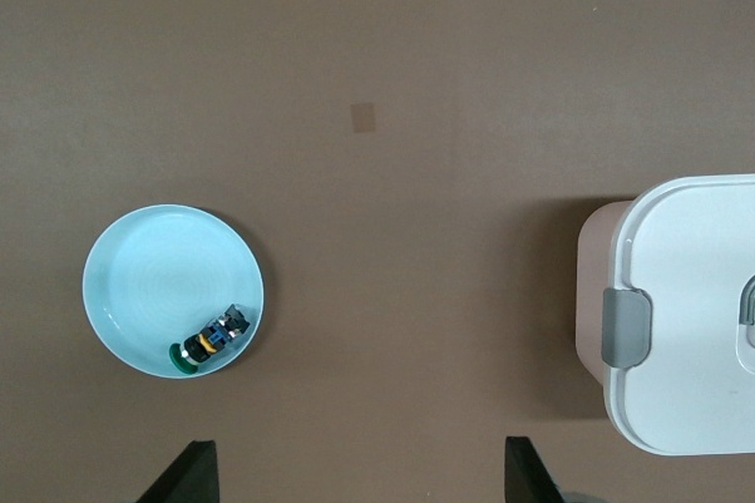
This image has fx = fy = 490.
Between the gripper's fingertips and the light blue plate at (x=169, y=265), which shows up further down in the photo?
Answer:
The gripper's fingertips.
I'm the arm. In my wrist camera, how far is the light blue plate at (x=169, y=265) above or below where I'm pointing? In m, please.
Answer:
Up: 0.030 meters.
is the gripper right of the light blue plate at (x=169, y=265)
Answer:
Yes.
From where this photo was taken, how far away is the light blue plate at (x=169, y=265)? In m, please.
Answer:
0.514 meters.
